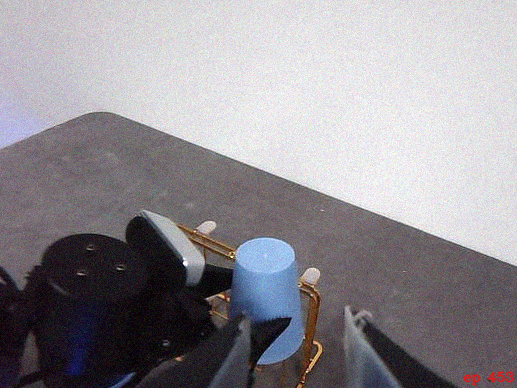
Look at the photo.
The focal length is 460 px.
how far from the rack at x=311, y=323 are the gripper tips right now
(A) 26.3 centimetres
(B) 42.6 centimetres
B
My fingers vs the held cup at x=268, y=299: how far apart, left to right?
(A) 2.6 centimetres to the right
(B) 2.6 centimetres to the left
B
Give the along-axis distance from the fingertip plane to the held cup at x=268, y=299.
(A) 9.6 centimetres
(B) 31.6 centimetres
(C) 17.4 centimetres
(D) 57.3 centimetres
C
